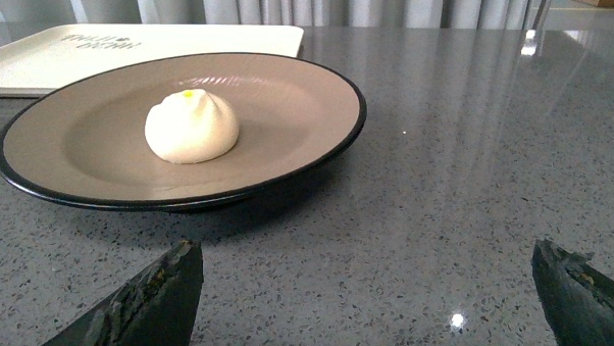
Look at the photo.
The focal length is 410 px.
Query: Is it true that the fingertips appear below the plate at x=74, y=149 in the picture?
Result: Yes.
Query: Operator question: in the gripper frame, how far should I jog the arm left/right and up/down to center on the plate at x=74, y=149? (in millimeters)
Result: The gripper should go 162 millimeters to the left and 49 millimeters down.
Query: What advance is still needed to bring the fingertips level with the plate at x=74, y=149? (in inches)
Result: 5.6 inches from the fingertips.
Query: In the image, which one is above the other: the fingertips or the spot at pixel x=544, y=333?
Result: The fingertips appear above the spot at pixel x=544, y=333 in the image.
